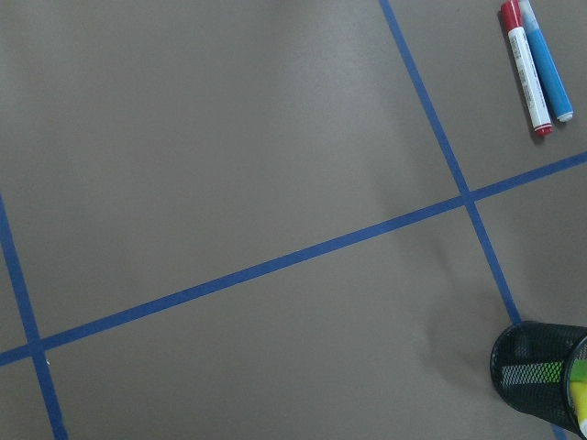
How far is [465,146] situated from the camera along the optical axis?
1.373ft

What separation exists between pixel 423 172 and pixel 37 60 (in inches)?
14.65

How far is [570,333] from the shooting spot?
0.325 metres

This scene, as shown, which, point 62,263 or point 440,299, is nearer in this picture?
point 62,263

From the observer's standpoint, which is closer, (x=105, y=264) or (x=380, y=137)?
(x=105, y=264)

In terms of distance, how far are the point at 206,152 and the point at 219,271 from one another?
4.30 inches

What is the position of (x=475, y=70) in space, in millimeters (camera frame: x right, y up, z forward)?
(186, 155, 434)

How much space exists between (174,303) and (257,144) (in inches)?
6.34

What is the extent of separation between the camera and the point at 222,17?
16.22 inches

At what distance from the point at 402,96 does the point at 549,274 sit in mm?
223

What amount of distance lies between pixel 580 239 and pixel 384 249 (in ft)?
0.651

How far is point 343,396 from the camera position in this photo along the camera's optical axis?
0.369 meters

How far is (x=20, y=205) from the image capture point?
1.196 feet

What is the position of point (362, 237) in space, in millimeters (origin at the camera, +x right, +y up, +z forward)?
(64, -15, 393)

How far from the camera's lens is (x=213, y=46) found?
0.406m

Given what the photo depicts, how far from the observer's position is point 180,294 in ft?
1.207

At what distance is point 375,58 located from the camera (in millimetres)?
423

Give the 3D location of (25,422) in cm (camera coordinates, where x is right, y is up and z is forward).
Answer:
(-21.5, -16.1, 33.9)

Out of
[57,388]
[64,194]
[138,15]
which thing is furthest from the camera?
[138,15]

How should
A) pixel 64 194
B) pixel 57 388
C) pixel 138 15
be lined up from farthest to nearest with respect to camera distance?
pixel 138 15
pixel 64 194
pixel 57 388

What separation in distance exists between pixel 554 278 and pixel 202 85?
382 millimetres

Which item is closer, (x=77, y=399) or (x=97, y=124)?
(x=77, y=399)

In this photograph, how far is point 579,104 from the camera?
0.441 metres
